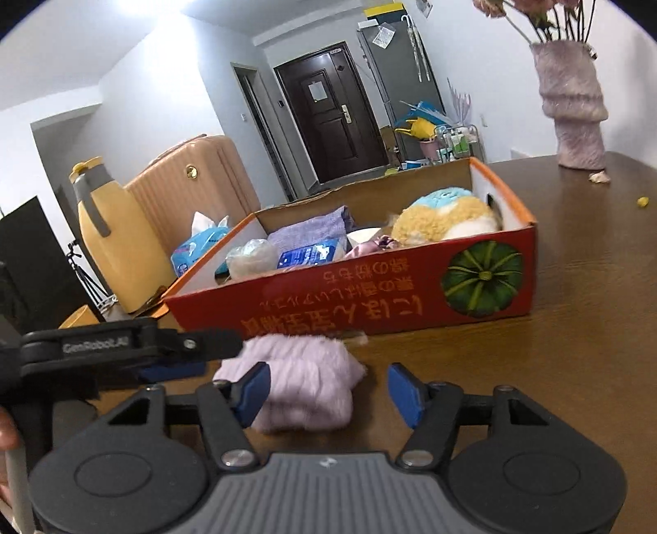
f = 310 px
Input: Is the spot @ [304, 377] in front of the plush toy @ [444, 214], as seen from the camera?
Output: Yes
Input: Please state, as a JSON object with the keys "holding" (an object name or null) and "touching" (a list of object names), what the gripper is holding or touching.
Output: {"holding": null, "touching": []}
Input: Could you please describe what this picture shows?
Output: An open black gripper with blue-tipped jaws faces a brown table bearing a crumpled pale pink cloth and a red cardboard box of assorted items, with a vase, a yellow flask, a tan suitcase and a dark door also in view.
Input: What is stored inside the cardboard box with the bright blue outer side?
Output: The box's outer side is red, not blue; it holds a plush toy, cloth and packets.
